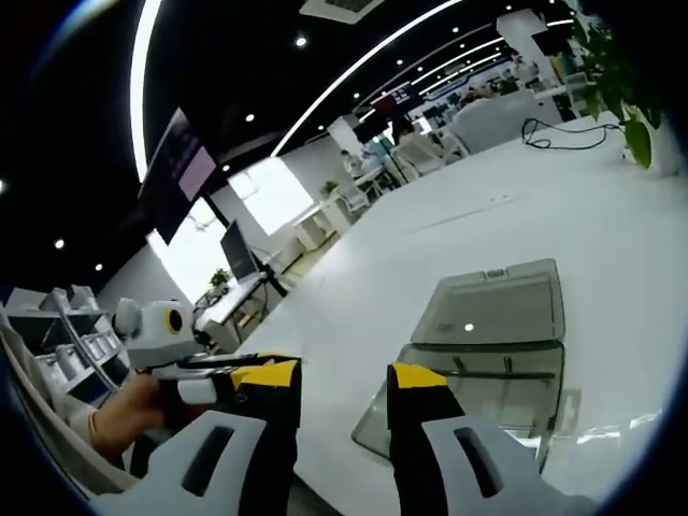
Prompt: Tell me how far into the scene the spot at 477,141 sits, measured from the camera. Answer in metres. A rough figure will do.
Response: The camera is 0.84 metres from the spot at 477,141.

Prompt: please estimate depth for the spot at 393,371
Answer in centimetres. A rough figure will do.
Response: 10 centimetres or so.

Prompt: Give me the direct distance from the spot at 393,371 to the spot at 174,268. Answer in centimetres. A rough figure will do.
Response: Estimated: 498 centimetres.

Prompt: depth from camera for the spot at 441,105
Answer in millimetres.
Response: That's 4698 millimetres.

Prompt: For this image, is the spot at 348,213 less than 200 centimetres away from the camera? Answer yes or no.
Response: no

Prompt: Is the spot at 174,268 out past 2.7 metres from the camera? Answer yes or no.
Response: yes

